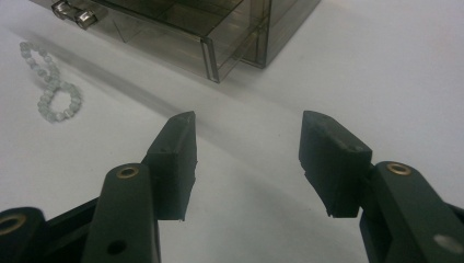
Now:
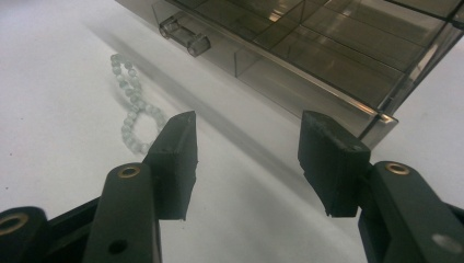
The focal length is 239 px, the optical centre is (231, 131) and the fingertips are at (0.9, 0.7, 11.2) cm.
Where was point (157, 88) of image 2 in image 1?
[73, 70]
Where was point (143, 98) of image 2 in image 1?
[60, 78]
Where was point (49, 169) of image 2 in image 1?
out of view
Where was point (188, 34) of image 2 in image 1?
[77, 11]
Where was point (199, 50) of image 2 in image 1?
[87, 23]
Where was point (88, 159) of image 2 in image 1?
[7, 134]
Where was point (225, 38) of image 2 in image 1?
[109, 11]
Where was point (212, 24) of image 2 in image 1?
[96, 0]
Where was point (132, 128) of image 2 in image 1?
[50, 104]
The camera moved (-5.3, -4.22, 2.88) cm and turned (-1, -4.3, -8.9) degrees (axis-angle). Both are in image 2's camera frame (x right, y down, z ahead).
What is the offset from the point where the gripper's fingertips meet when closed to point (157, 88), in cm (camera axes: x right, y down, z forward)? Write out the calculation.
Match in image 1: (73, 70)
Lens distortion: small
Corrected for the turn = (73, 70) rotated by (1, 4.3, 8.9) degrees = (108, 47)
Shift in x = 108 - 157 = -49 px
Pixels from centre = 108 - 231 = -123 px
Depth = (focal length * move right - pixels from centre * move ahead) / shift = (239 * (-5.3) - (-123) * 2.88) / (-49) = (-1266.7 - (-354.24)) / (-49) = -912.46 / (-49) = 18.6 cm
Right of the camera = (x - centre x) * depth / focal length = (157 - 231) * 18.6 / 239 = -5.8 cm
Down from the camera = (y - centre y) * depth / focal length = (88 - 131) * 18.6 / 239 = -3.3 cm
Offset = (right, down, depth) - fingertips = (-5.8, -3.3, 18.6) - (0.9, 0.7, 11.2) = (-6.7, -4.0, 7.4) cm
Between the fingers? no
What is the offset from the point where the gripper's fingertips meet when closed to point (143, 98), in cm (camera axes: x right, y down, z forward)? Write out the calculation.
Match in image 1: (60, 78)
Lens distortion: small
Corrected for the turn = (60, 78) rotated by (1, 4.3, 8.9) degrees = (95, 53)
Shift in x = 95 - 143 = -48 px
Pixels from centre = 95 - 231 = -136 px
Depth = (focal length * move right - pixels from centre * move ahead) / shift = (239 * (-5.3) - (-136) * 2.88) / (-48) = (-1266.7 - (-391.68)) / (-48) = -875.02 / (-48) = 18.2 cm
Right of the camera = (x - centre x) * depth / focal length = (143 - 231) * 18.2 / 239 = -6.7 cm
Down from the camera = (y - centre y) * depth / focal length = (98 - 131) * 18.2 / 239 = -2.5 cm
Offset = (right, down, depth) - fingertips = (-6.7, -2.5, 18.2) - (0.9, 0.7, 11.2) = (-7.6, -3.2, 7.0) cm
Between the fingers? no
